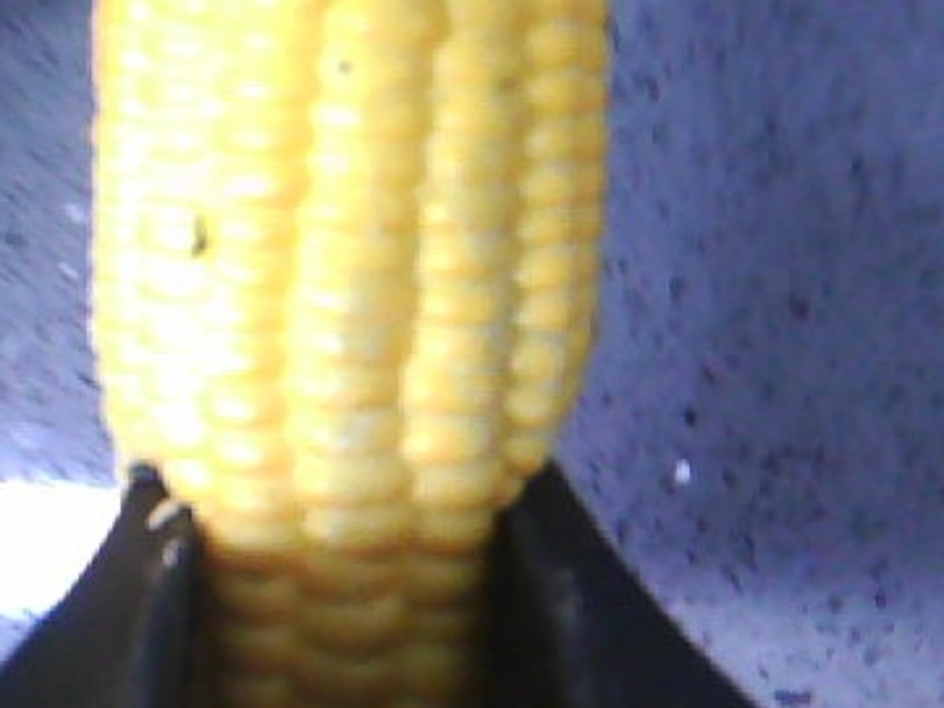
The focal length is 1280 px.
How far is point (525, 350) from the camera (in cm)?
9.6
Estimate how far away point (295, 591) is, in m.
0.095
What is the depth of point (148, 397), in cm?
9.8
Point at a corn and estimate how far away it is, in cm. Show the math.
Pixel: (350, 56)
Opposite edges: (96, 224), (599, 229)
Span in the image = sqrt((599 - 96)**2 + (229 - 224)**2) = 503 px
Physical span ~ 3.9 cm
Distance = focal length * physical span / span in the image = 1280 * 3.9 / 503 = 9.9 cm
